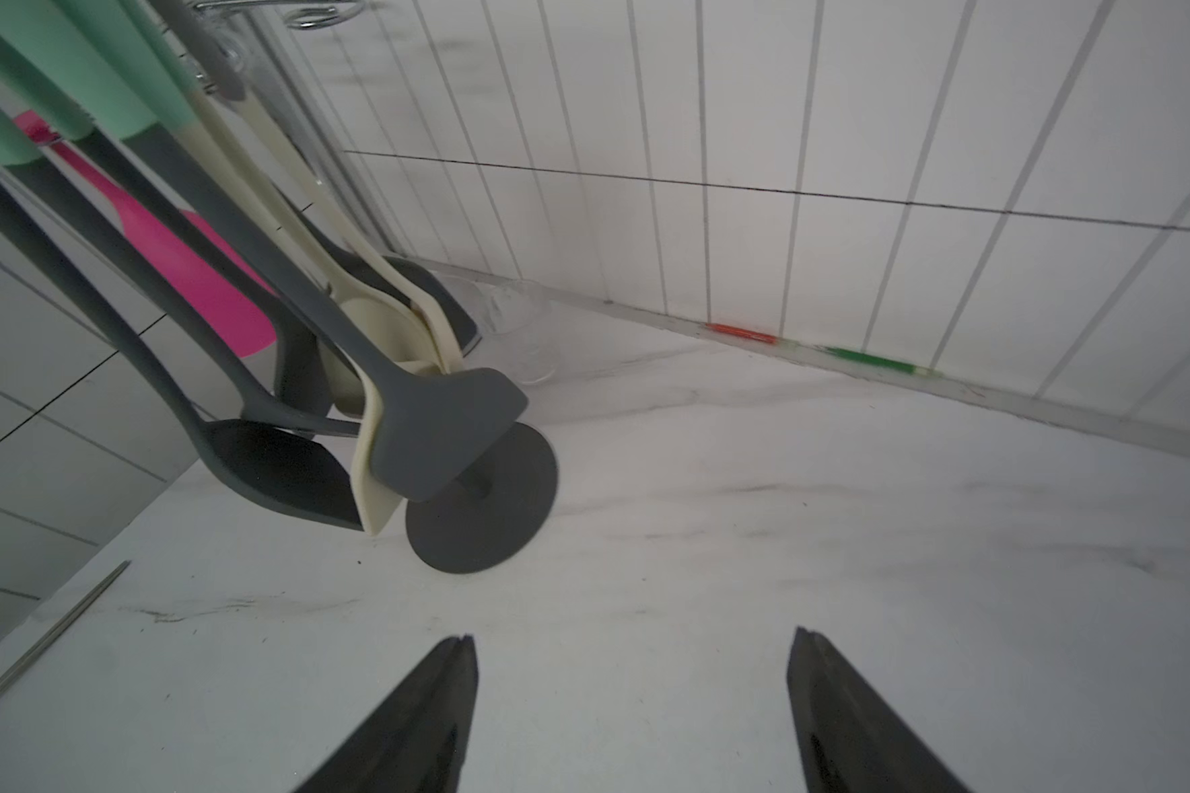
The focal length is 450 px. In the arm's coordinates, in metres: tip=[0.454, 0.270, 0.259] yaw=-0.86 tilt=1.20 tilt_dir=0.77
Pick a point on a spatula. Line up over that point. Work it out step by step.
Spatula: at (448, 432)
Spot straight below the gripper: (684, 776)
Gap right in the image ~ -0.119 m
Gap up in the image ~ 0.135 m
Image right, in the arm's axes = (cos(yaw), sin(yaw)) = (cos(-0.86), sin(-0.86)) = (0.652, -0.758)
Image up, in the arm's axes = (-sin(yaw), cos(yaw)) = (0.758, 0.652)
Move = gap right * image right + gap up * image up = -0.119 * (0.652, -0.758) + 0.135 * (0.758, 0.652) = (0.025, 0.178) m
Goal = tip + move = (0.454, 0.270) + (0.025, 0.178) = (0.479, 0.448) m
Distance to move = sqrt(0.025**2 + 0.178**2) = 0.180 m
Lined up before moving (within 0.02 m)? 0.180 >= 0.02, so no
